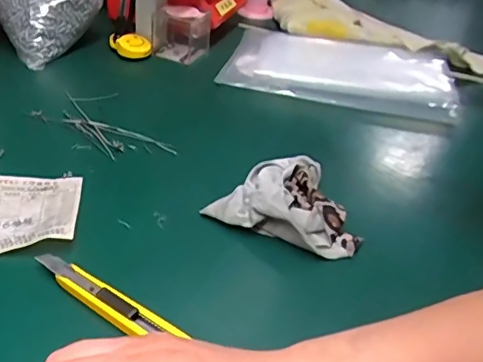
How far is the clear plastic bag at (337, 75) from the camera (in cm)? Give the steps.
Edges: (226, 61), (460, 100)
Physical size ≈ 29.1 cm
Size in the image = √((460 − 226)² + (100 − 61)²) = 237 px
Focal length ≈ 530 px
Distance = focal length × physical size ÷ size in the image = 530 × 29.1 ÷ 237 = 65.1 cm
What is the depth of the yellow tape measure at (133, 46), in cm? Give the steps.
Edges: (109, 45), (151, 45)
Physical size ≈ 5.4 cm
Size in the image = 151 − 109 = 42 px
Distance = focal length × physical size ÷ size in the image = 530 × 5.4 ÷ 42 = 68.1 cm
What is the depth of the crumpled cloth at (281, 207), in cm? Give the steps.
Edges: (210, 203), (354, 254)
Physical size ≈ 11.9 cm
Size in the image = √((354 − 210)² + (254 − 203)²) = 153 px
Distance = focal length × physical size ÷ size in the image = 530 × 11.9 ÷ 153 = 41.2 cm
